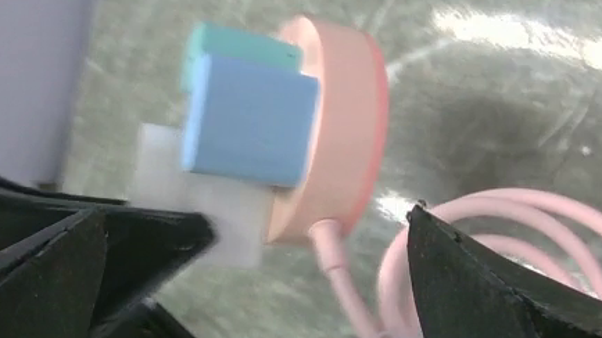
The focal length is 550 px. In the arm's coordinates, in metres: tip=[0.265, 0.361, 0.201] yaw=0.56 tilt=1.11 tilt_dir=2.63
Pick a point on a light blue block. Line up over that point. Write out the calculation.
Light blue block: at (251, 111)
Spot straight below the gripper: (520, 200)
Error right in the picture ≈ -0.026 m
Error up in the picture ≈ 0.035 m
Picture right, in the arm's axes = (cos(yaw), sin(yaw)) = (cos(0.56), sin(0.56)) = (0.847, 0.531)
Picture up, in the arm's axes = (-sin(yaw), cos(yaw)) = (-0.531, 0.847)
Move = error right × picture right + error up × picture up = -0.026 × (0.847, 0.531) + 0.035 × (-0.531, 0.847) = (-0.041, 0.016) m
Target = tip + move = (0.265, 0.361) + (-0.041, 0.016) = (0.224, 0.377) m
Distance to move = √((-0.041)² + 0.016²) = 0.044 m
Already lined up (within 0.02 m)? 0.044 ≥ 0.02, so no
